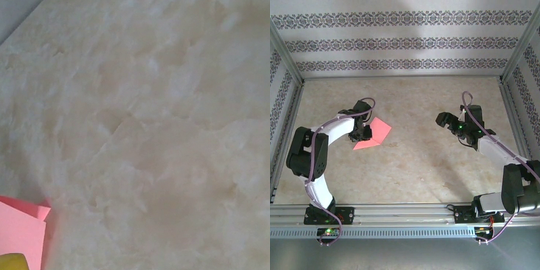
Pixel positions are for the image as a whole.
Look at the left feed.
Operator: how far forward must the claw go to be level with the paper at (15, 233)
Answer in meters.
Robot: Estimated 0.21 meters.
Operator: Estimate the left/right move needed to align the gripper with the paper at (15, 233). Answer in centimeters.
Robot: 19 centimeters left, roughly.
